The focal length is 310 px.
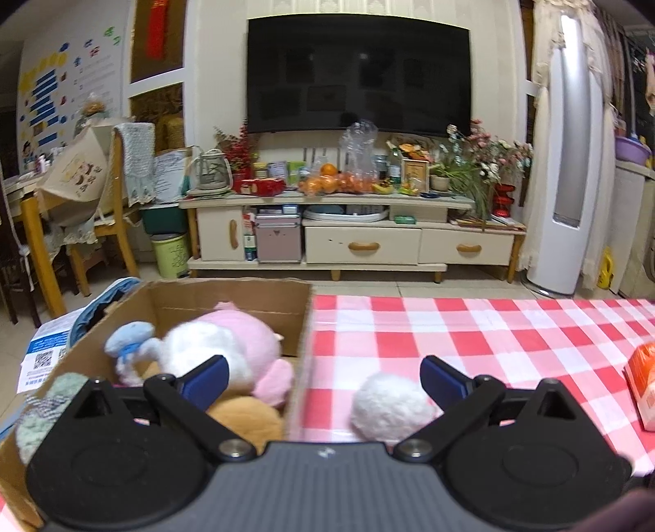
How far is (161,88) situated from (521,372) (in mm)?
1788

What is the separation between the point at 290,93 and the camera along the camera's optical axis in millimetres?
1175

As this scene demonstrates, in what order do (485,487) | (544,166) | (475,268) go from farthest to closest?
(475,268) > (544,166) > (485,487)

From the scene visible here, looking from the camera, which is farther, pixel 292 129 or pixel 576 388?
pixel 292 129

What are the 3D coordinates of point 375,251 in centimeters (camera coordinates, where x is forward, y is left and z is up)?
(126.6, -20.6, 13.1)

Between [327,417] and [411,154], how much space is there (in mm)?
1311

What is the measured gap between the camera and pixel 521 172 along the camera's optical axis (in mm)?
1223

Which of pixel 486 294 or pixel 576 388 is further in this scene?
pixel 486 294

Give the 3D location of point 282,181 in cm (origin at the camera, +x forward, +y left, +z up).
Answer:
(120.4, 18.0, 42.0)

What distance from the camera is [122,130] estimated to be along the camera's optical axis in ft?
3.032

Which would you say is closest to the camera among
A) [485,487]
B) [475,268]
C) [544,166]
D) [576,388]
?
[485,487]

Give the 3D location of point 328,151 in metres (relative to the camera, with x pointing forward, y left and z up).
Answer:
(1.343, -0.014, 0.619)

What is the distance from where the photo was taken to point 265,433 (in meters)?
0.159

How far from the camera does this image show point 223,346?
0.567ft

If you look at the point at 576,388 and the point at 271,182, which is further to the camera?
the point at 271,182

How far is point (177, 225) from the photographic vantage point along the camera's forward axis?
50.75 inches

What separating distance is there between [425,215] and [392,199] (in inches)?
6.90

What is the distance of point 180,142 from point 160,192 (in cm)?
28.4

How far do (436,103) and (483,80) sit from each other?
334mm

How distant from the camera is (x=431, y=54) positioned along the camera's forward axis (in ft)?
3.465

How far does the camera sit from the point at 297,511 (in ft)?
0.131

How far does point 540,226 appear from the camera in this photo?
1135 mm

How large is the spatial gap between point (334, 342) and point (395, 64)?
132.1 centimetres
